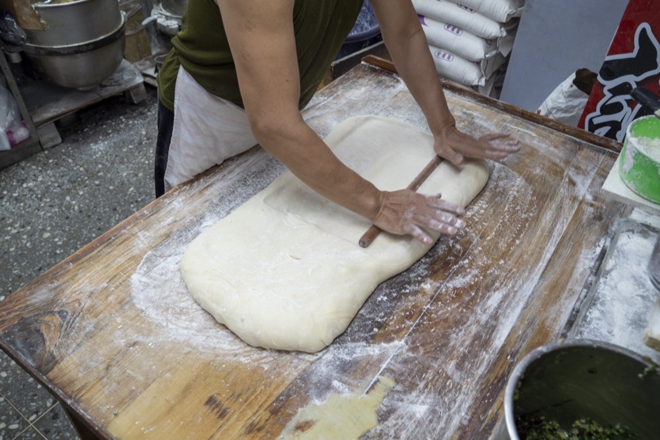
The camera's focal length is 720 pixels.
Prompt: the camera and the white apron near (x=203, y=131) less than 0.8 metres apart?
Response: No.

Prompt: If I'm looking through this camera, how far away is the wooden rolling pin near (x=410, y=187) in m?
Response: 1.67 metres.

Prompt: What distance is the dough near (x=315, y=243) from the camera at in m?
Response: 1.55 metres.

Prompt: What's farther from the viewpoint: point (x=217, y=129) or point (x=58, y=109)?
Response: Point (x=58, y=109).

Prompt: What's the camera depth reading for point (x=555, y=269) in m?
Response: 1.56 metres.

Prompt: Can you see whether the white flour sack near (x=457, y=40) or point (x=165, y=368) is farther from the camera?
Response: The white flour sack near (x=457, y=40).

